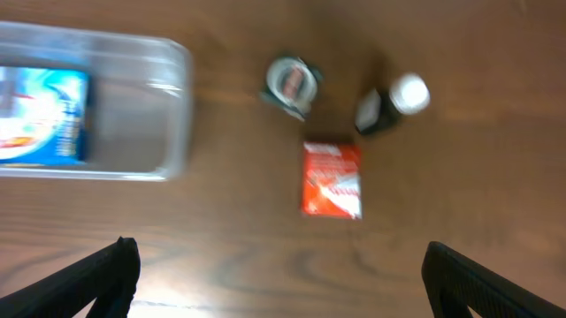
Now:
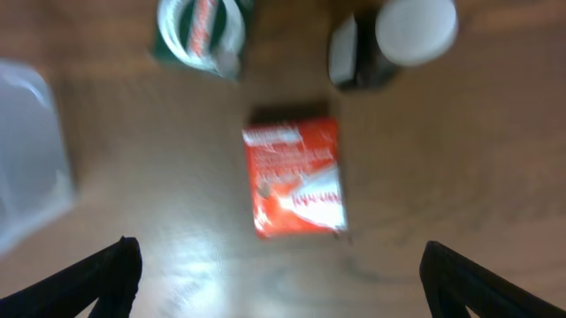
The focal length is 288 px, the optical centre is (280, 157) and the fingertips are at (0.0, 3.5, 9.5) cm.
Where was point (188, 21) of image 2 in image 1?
[285, 79]
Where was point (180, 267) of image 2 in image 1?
[239, 236]
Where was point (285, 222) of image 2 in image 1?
[322, 204]
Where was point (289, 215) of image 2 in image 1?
[326, 199]
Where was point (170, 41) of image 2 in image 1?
[274, 88]
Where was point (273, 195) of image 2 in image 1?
[318, 185]
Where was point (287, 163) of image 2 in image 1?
[329, 167]
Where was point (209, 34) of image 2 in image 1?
[297, 88]
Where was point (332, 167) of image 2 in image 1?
[356, 174]
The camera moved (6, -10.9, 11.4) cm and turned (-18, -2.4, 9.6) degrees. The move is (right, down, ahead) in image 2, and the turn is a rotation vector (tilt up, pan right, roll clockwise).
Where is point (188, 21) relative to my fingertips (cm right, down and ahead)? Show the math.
Same point in image 1: (285, 79)
Lens distortion: small
With the camera's turn undone = (285, 79) rotated by (18, 2.4, -9.6) degrees = (275, -32)
Shift in x = 275 - 188 = 87 px
Pixels from centre = 275 - 280 = -5 px
Depth = (focal length * move right - pixels from centre * move ahead) / shift = (288 * 6 - (-5) * 11.4) / 87 = (1728 - (-57)) / 87 = 1785 / 87 = 20.5 cm
Right of the camera ≈ -6.6 cm
Down from the camera ≈ -9.9 cm
From the fingertips = (right, down, depth) - fingertips = (-6.6, -9.9, 20.5) - (0.0, 3.5, 9.5) = (-6.6, -13.4, 11.0) cm
Between the fingers? no
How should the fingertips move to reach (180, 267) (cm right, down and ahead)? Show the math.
Same point in image 1: (239, 236)
Lens distortion: small
With the camera's turn undone = (239, 236) rotated by (18, 2.4, -9.6) degrees = (258, 148)
Shift in y = 148 - 267 = -119 px
Pixels from centre = 148 - 157 = -9 px
Depth = (focal length * move down - pixels from centre * move ahead) / shift = (288 * (-10.9) - (-9) * 11.4) / (-119) = (-3139.2 - (-102.6)) / (-119) = -3036.6 / (-119) = 25.5 cm
Right of the camera = (x - centre x) * depth / focal length = (180 - 280) * 25.5 / 288 = -8.9 cm
Down from the camera = (y - centre y) * depth / focal length = (267 - 157) * 25.5 / 288 = 9.7 cm
From the fingertips = (right, down, depth) - fingertips = (-8.9, 9.7, 25.5) - (0.0, 3.5, 9.5) = (-8.9, 6.2, 16.0) cm
Between the fingers? no
